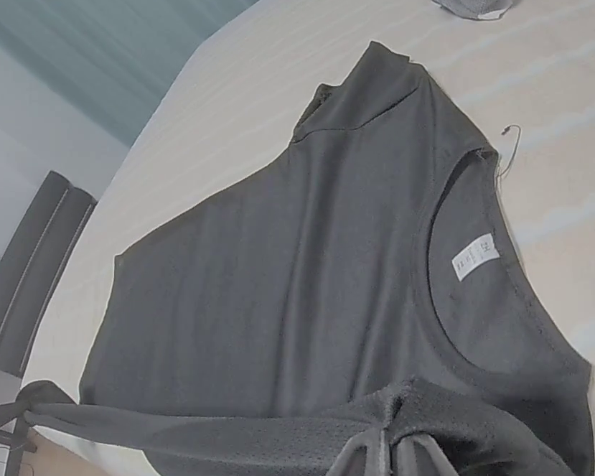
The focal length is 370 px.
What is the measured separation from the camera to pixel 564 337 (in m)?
0.159

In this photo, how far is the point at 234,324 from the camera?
345 millimetres

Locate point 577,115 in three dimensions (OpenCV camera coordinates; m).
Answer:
(0.201, -0.093, 0.216)

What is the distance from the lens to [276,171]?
0.432m

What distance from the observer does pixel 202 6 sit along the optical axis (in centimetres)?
166.0

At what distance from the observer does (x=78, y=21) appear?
178.4 cm

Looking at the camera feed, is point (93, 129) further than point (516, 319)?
Yes

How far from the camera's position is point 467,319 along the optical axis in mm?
201

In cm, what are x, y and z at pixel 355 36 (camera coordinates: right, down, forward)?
(7.8, -30.7, 52.2)

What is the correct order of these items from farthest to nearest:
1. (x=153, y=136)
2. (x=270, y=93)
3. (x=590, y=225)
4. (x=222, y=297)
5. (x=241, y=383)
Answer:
(x=153, y=136)
(x=270, y=93)
(x=222, y=297)
(x=241, y=383)
(x=590, y=225)

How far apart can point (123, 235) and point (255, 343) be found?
0.521 metres

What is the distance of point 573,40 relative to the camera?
0.819 feet

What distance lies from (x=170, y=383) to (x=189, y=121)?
0.636m

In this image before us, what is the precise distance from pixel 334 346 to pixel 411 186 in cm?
13.9

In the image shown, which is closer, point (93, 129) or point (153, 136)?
point (153, 136)

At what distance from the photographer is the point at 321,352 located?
0.263 metres

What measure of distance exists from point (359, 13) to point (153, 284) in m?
0.535

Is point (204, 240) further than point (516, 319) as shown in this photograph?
Yes

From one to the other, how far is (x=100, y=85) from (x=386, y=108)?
2.399 metres

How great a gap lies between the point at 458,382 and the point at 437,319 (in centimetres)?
4.3

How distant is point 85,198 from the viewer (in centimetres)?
225.2

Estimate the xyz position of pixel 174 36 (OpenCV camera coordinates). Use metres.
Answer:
(-0.679, -1.042, 1.829)

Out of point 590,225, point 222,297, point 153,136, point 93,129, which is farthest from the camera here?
point 93,129
